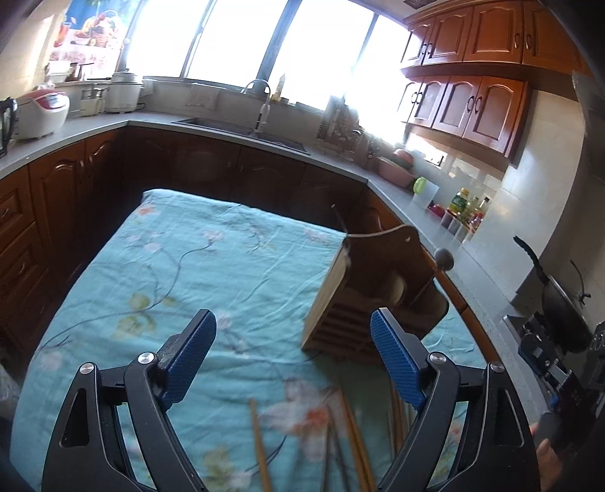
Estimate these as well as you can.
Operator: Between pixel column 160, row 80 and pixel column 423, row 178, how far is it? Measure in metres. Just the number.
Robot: 2.00
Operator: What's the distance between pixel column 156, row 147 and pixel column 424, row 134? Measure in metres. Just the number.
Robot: 1.83
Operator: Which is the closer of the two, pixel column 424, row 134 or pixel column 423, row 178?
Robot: pixel column 423, row 178
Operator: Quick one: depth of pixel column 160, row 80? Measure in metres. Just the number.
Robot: 1.26
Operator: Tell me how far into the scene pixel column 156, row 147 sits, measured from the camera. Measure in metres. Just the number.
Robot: 1.04
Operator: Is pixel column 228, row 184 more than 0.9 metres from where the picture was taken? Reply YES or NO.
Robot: YES
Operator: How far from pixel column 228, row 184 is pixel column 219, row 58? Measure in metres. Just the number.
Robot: 1.19
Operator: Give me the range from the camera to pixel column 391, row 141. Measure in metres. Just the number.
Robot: 1.54
